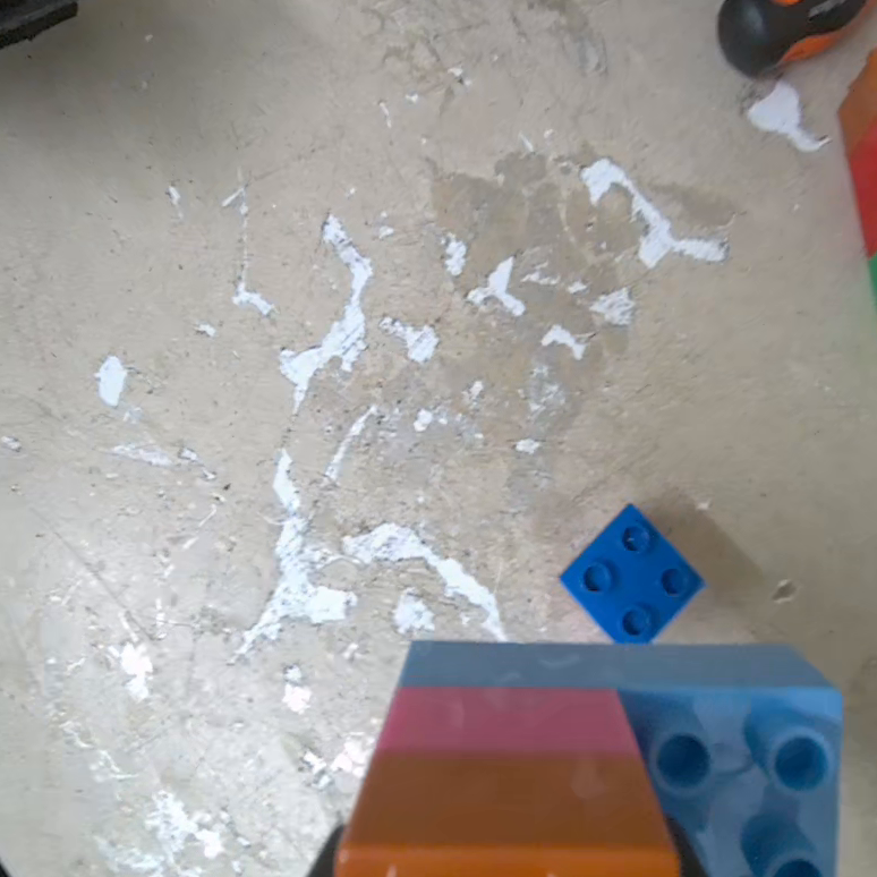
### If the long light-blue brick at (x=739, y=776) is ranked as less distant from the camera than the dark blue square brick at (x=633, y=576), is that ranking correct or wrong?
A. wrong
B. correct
B

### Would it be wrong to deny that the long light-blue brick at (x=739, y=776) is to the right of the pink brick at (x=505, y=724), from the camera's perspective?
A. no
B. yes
B

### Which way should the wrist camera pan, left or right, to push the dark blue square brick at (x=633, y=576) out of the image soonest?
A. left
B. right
A

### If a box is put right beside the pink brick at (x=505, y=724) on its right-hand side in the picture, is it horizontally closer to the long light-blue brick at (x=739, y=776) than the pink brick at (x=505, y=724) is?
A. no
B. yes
B

